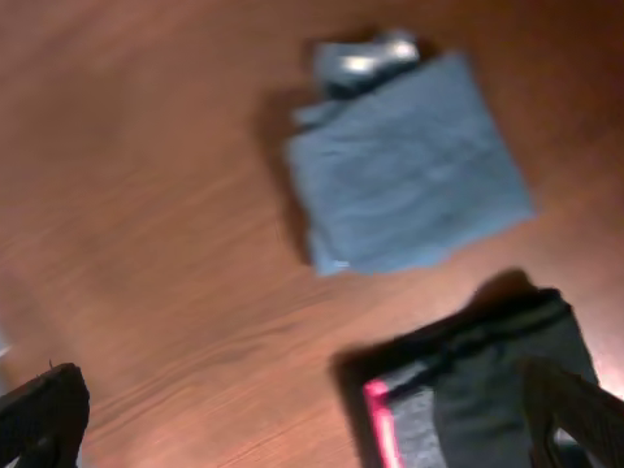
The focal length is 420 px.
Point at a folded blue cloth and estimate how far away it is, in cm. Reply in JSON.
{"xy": [414, 164], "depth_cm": 31.6}
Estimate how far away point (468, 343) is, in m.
0.340
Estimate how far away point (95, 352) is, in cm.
36.6
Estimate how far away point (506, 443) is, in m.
0.332
